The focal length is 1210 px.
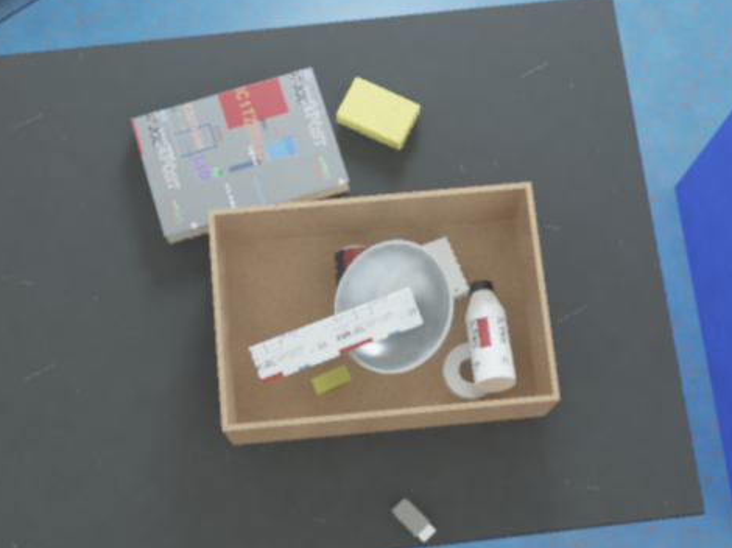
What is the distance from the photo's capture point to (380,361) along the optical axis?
141.2 cm

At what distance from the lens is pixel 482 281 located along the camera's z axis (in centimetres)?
147.1

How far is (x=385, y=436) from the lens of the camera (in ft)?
4.81

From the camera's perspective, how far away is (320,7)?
261.4cm

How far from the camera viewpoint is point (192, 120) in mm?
1539

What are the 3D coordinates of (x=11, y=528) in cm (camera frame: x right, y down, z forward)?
(-42.2, 30.3, 143.5)

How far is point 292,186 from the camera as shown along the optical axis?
1517 mm

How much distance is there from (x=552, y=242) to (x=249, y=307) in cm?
39.0

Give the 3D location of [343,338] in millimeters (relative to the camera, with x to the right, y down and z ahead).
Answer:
(-26, 74, 1384)

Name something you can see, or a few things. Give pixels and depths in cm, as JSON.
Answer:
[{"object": "plug", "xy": [413, 519], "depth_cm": 142.8}, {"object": "sponge", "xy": [377, 114], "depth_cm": 155.0}, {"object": "book", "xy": [240, 153], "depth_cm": 152.8}, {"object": "block", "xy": [330, 380], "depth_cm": 145.6}]

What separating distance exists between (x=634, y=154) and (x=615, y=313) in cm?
21.4

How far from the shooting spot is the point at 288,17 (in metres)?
2.61

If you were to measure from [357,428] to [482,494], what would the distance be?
17.1 cm

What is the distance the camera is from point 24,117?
5.167ft

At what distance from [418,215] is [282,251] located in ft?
0.58
